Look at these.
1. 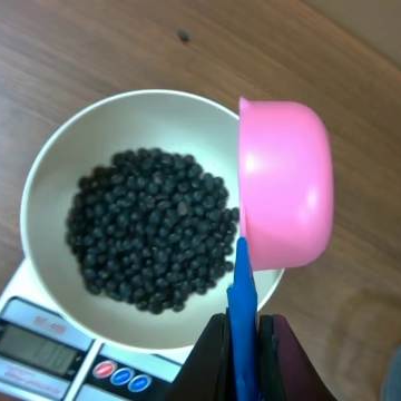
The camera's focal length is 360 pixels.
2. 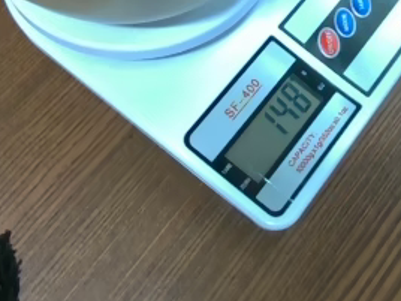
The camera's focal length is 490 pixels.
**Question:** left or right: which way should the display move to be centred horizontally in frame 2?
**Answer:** left

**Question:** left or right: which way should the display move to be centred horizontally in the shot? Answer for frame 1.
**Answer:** right

